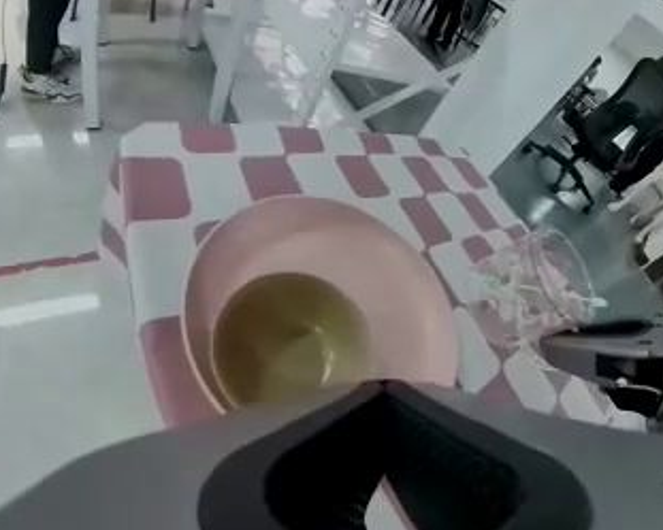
In terms of depth, which comes first from the camera: the spot at (348, 50) or the spot at (99, 98)? Answer in a sentence.
The spot at (348, 50) is nearer the lens.

The spot at (282, 88) is how far from the camera? Tell me briefly.
139.1 cm.

Distance of the spot at (92, 137) from the lens? Tell me briefly.
Roughly 103.0 cm from the viewpoint.

For this photo, is the spot at (122, 86) or the spot at (137, 7) closer to the camera? Tell me briefly.
Closer: the spot at (122, 86)

Are the camera and the spot at (380, 196) less than 80 cm apart? True or false?
true

Using depth, how far is the spot at (282, 88) from the spot at (348, 50)? Answer in a sentence.
I'd say 69.2 cm.

